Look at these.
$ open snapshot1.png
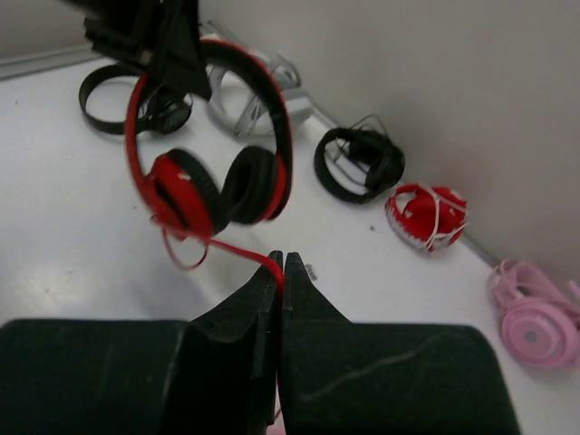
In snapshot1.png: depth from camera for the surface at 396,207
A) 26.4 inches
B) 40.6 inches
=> A
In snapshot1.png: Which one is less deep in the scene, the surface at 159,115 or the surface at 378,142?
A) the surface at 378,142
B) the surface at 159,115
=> B
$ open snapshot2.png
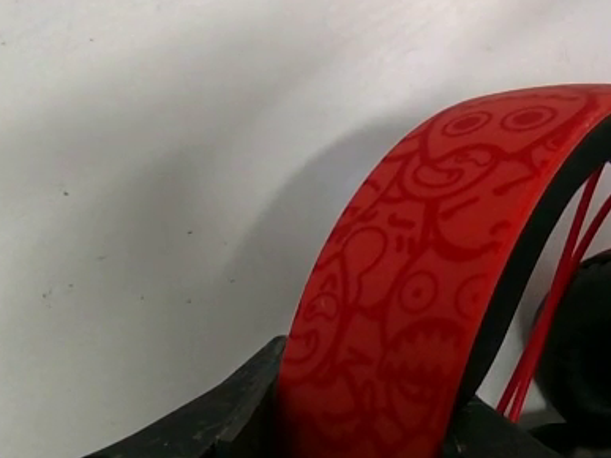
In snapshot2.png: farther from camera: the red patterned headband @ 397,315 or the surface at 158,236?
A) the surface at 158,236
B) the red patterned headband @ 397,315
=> A
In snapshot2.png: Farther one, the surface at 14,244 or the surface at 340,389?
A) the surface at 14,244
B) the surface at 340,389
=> A
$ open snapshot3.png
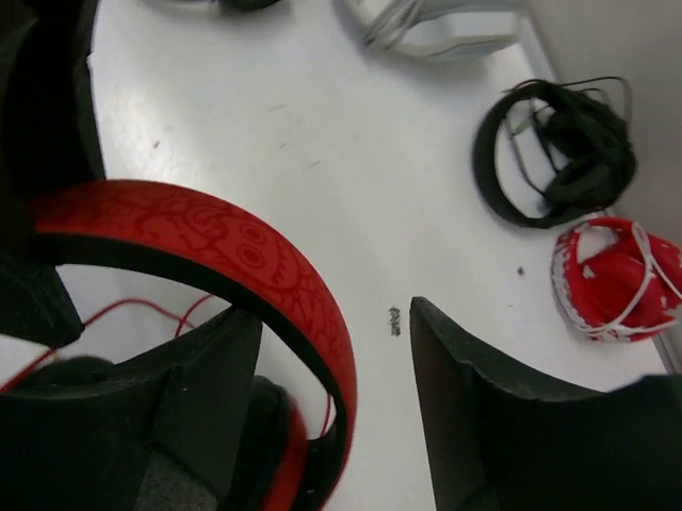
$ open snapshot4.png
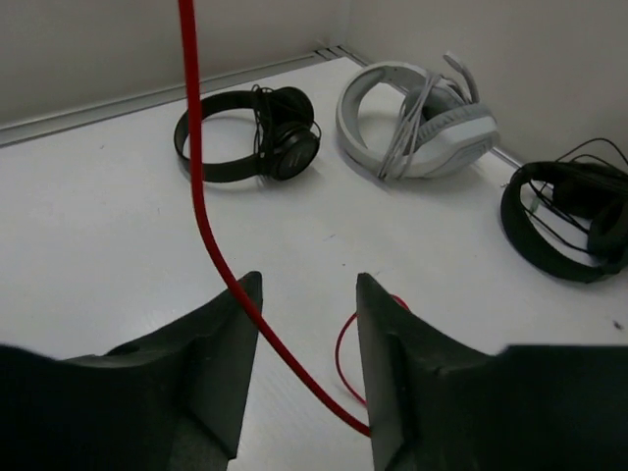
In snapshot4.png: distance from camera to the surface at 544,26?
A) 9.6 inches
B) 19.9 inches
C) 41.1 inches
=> B
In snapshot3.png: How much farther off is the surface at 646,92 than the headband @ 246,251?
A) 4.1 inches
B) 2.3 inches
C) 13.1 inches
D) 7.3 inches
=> C
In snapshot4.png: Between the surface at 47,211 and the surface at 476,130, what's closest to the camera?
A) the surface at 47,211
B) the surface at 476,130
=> A
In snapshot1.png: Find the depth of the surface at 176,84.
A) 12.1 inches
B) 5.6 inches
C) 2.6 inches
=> A
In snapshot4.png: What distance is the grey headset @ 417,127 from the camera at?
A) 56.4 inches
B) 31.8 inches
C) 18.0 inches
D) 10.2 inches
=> C
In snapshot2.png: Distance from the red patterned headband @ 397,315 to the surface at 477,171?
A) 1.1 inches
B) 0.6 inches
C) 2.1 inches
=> A
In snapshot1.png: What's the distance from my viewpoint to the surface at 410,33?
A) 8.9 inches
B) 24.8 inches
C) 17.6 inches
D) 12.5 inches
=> B
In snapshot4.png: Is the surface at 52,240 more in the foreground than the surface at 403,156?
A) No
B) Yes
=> B
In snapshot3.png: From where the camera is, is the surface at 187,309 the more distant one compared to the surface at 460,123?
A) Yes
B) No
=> B
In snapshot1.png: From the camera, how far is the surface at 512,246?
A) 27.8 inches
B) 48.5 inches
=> A
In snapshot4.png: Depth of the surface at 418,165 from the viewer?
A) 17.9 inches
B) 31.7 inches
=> A
